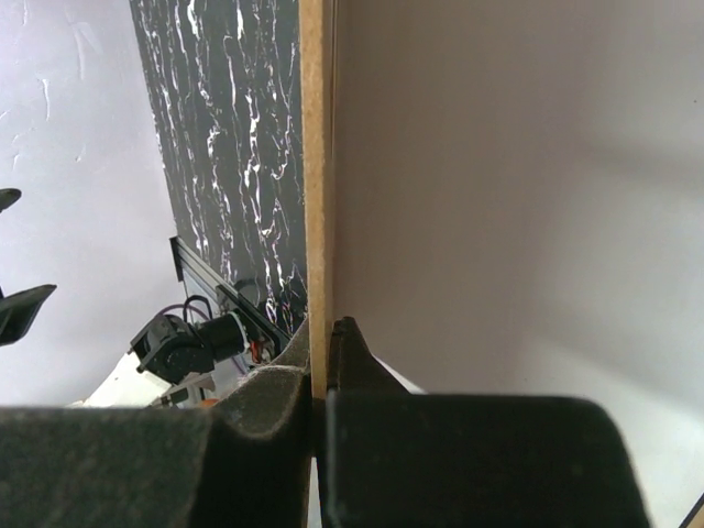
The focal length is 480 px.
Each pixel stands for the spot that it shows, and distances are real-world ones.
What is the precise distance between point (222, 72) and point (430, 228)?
1.090ft

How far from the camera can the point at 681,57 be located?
0.184 meters

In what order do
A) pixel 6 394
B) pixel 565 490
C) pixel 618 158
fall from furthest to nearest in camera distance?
pixel 6 394
pixel 618 158
pixel 565 490

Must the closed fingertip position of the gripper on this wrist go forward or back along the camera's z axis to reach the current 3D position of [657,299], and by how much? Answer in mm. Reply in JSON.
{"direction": "forward", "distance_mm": 68}

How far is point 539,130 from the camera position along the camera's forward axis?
243mm

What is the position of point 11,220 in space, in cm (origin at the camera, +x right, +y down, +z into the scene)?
(-53.4, -6.8, 74.4)

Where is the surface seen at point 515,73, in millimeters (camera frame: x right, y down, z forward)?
(84, -98, 244)

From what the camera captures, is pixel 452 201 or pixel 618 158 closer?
pixel 618 158

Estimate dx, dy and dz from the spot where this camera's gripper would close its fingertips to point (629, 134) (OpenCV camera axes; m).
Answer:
(0.129, -0.076, 0.059)

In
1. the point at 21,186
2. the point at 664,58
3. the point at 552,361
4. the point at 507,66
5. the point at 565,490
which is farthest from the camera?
the point at 21,186

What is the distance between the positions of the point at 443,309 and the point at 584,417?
307 mm

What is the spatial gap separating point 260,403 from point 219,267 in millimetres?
682

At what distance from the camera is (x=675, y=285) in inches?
8.21

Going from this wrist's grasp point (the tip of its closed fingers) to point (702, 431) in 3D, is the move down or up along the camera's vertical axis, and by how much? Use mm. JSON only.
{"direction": "down", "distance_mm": 59}

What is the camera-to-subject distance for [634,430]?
0.241 metres

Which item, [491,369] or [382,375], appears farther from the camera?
[491,369]

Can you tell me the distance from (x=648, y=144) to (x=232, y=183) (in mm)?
477

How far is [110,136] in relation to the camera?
0.785 metres

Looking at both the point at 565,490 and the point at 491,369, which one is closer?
the point at 565,490

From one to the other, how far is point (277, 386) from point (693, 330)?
0.204 m

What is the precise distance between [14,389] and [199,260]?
40.6cm

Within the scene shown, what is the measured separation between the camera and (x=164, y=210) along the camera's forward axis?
0.880m

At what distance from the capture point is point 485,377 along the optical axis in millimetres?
318

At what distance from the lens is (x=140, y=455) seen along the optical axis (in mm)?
31

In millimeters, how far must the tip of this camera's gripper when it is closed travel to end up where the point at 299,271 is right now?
361

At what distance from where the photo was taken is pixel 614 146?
214 millimetres

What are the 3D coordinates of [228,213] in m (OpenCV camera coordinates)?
(-0.165, -0.066, 0.636)
